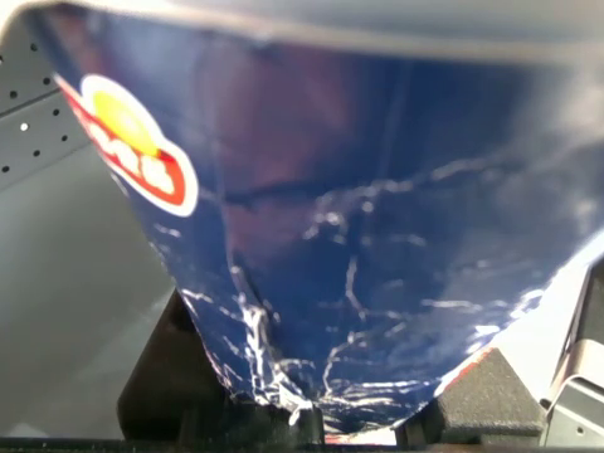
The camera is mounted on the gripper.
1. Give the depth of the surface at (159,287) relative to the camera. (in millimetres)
261 mm
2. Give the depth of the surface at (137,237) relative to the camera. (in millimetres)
284 mm
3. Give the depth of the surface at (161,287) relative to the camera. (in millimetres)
262 mm
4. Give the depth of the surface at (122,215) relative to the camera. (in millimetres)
293 mm
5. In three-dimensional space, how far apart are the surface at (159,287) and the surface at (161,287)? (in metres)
0.002 m
